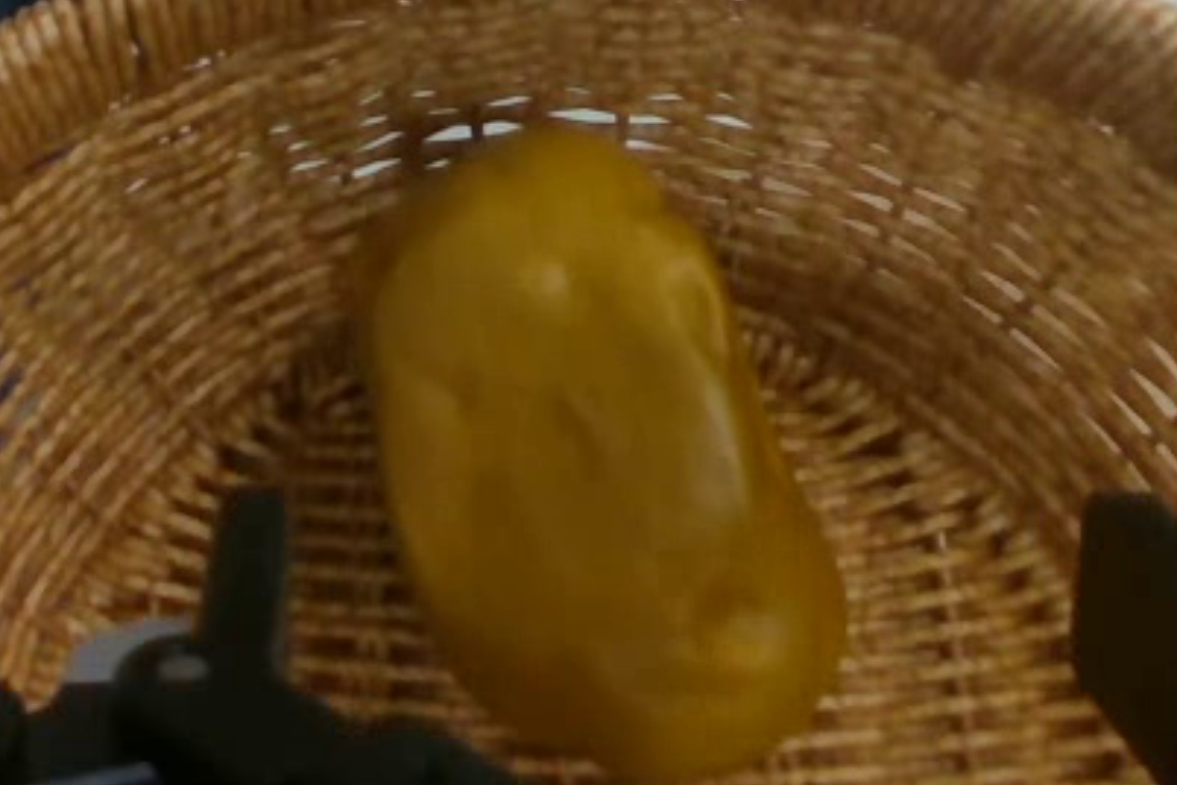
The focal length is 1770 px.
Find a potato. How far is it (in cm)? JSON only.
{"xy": [598, 458], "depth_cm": 22.1}
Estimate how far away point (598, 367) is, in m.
0.224
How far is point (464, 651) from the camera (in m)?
0.230
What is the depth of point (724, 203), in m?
0.270
